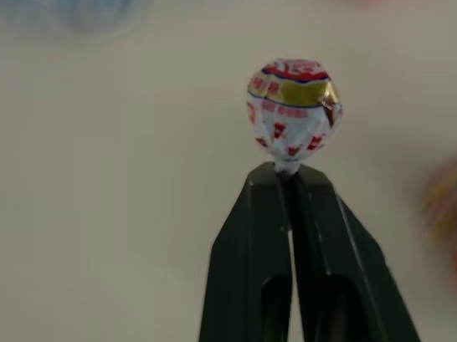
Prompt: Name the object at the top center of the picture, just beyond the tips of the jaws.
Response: A wrapped lollipop

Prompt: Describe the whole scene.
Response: Dark gripper jaws reach up from the bottom of the photo, with a lollipop in a white, red and gold wrapper at their tips. Behind it is a plain, pale surface that is out of focus. Blurry objects show at the edges, including a bluish one at the top left and reddish ones on the right side.

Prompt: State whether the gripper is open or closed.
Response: Closed, or nearly so

